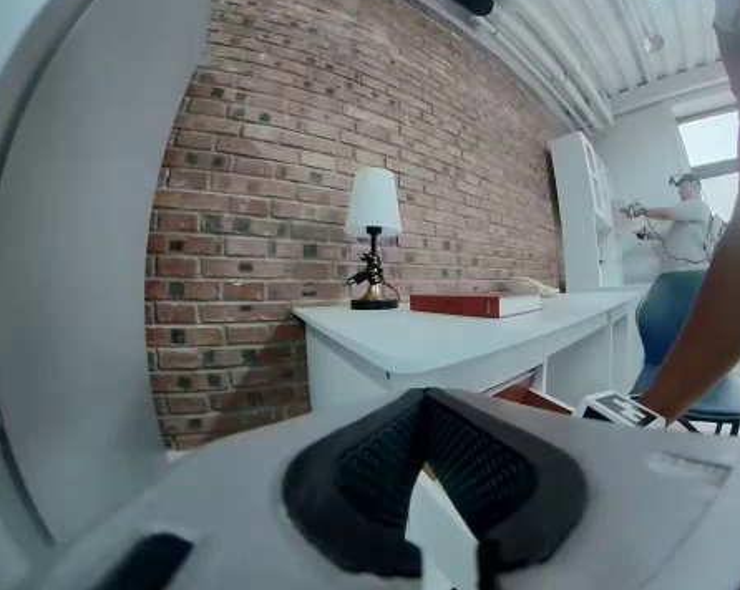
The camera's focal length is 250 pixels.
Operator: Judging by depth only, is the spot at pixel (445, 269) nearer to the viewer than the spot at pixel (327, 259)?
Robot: No.
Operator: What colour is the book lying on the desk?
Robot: The book on the desk is red.
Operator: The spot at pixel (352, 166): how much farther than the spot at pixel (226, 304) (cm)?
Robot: 14.6 cm.
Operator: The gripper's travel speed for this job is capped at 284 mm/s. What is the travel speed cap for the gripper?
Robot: 284 mm/s
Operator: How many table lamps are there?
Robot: One lamp.
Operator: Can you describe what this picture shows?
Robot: A gripper's view of a room with a brick wall, a white desk holding a lamp and a book, someone's arm reaching in at the right, and another person standing in the background.
